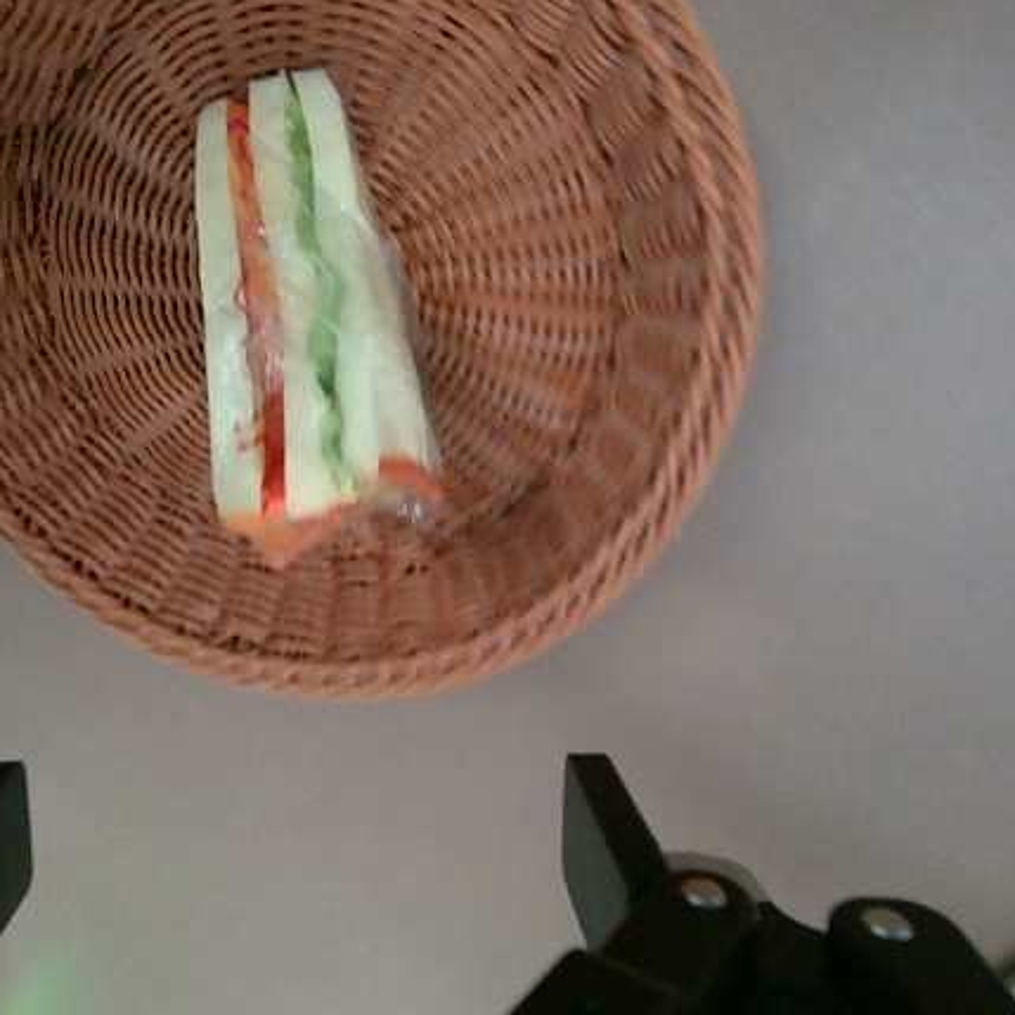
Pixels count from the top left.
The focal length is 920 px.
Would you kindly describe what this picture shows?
A wrapped sandwich lies in a round brown wicker basket on a plain grey surface, with a black gripper at the bottom of the view.

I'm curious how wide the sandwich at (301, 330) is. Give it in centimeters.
5.8

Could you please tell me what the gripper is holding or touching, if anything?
Nothing at the moment.

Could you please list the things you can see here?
I can see a woven basket, a wrapped sandwich, a grey surface and parts of a black gripper.

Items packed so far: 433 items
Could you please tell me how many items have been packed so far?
So far, 433 items have been packed.

